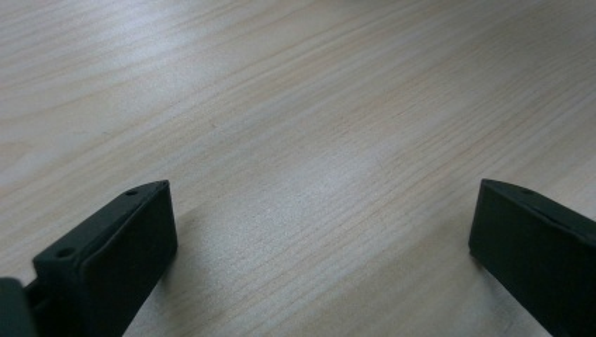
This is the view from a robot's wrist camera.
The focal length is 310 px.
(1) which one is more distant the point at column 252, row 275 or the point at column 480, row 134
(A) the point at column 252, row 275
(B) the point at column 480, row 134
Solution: (B)
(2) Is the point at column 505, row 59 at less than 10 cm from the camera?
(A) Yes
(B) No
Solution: (B)
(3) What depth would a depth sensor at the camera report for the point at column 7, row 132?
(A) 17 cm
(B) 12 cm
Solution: (B)
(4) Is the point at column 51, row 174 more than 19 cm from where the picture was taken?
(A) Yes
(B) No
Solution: (B)
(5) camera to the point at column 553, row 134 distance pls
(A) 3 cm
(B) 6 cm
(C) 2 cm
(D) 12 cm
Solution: (D)
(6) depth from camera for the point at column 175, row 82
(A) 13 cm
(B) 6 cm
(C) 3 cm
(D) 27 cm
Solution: (A)
